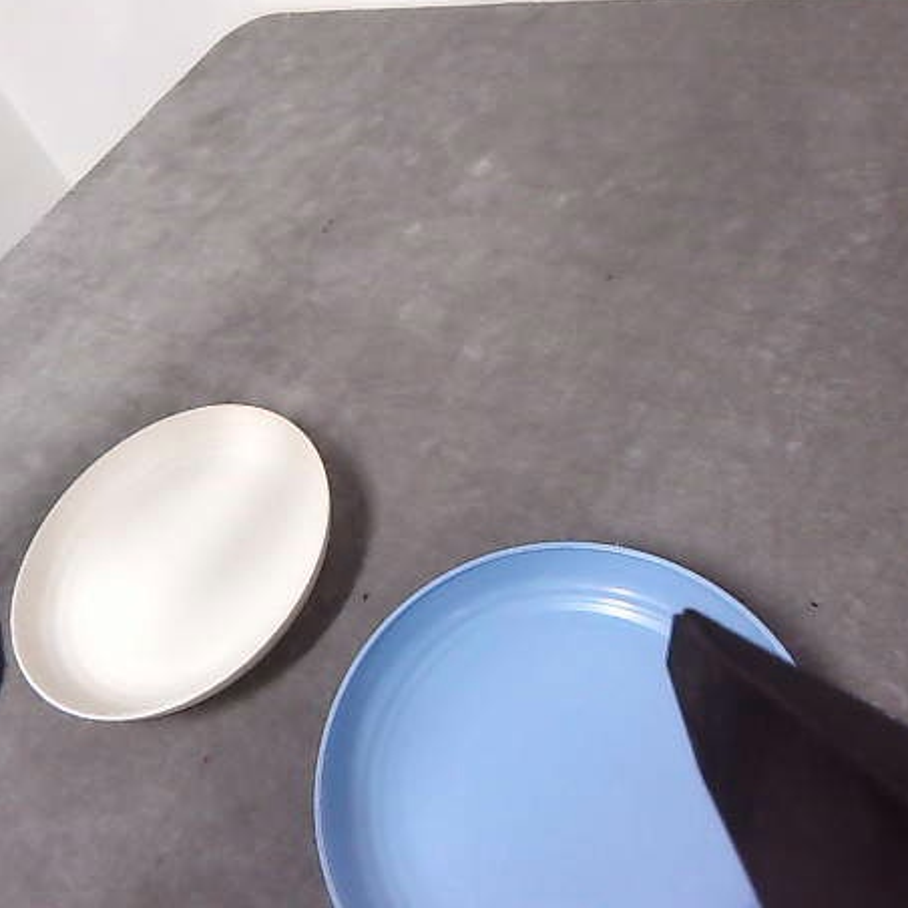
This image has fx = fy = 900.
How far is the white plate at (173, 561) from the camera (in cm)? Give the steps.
True size: about 19.5 cm
Edges: (41, 694), (303, 433)
Size in pixels = sqrt((303 - 41)^2 + (694 - 433)^2) = 370 px
Depth = focal length * true size / size in pixels = 900 * 19.5 / 370 = 47.4 cm
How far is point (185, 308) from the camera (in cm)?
68.5
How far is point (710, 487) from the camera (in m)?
0.426
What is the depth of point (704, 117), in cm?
58.5
